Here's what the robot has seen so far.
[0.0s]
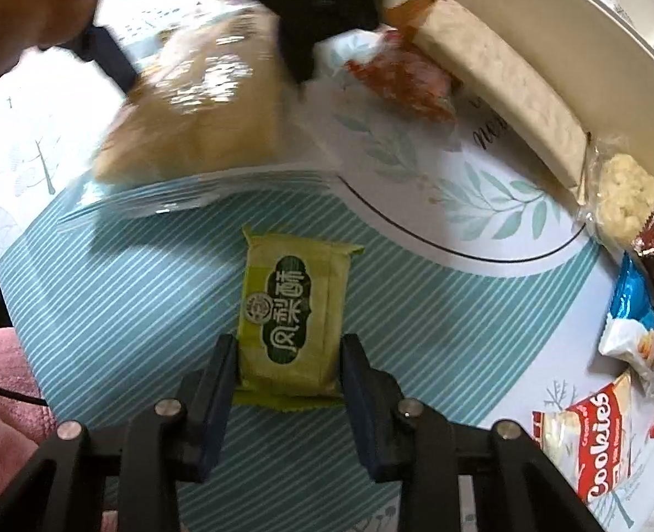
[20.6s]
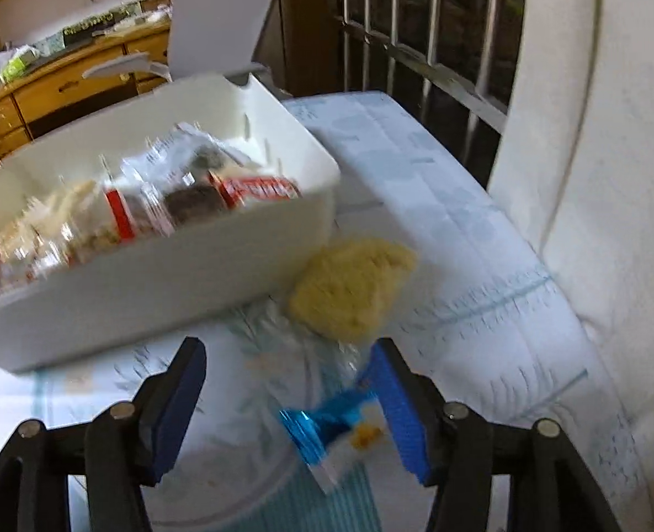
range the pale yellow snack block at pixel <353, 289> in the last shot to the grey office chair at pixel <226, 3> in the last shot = 806 millimeters
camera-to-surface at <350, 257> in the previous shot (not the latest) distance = 140 millimeters
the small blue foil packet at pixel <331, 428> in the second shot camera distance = 163 millimeters
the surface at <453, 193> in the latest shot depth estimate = 321 millimeters
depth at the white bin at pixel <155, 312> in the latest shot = 197 millimeters
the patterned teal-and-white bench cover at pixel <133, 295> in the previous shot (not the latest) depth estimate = 137 millimeters
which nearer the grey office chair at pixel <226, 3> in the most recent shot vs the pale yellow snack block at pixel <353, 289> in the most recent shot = the pale yellow snack block
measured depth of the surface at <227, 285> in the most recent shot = 207 millimeters
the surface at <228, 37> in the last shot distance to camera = 650 millimeters
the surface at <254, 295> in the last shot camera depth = 227 millimeters
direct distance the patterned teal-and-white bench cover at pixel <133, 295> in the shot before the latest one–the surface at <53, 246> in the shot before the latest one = 66 millimeters
